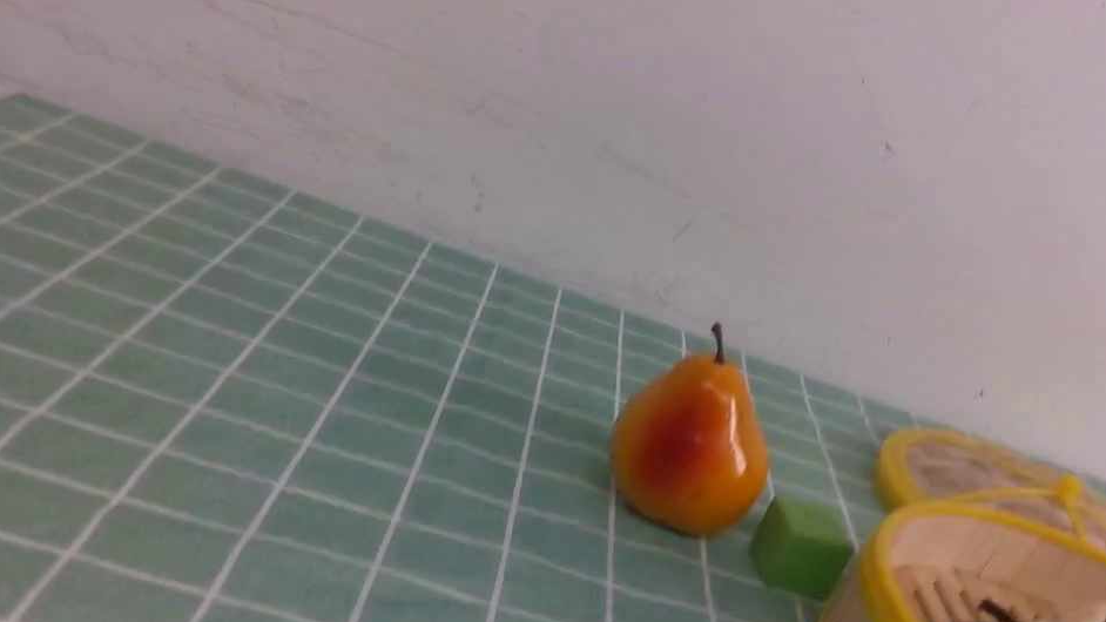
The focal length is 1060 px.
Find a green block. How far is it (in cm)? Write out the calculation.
Pixel: (800, 546)
Edges: (789, 590), (815, 504)
Size in pixels = sqrt((815 - 789)^2 + (590 - 504)^2) = 90 px
True size ≈ 4.5 cm
Depth = focal length * true size / size in pixels = 1060 * 4.5 / 90 = 53.0 cm
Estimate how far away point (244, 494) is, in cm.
42.0
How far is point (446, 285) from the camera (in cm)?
69.1
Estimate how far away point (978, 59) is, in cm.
71.4
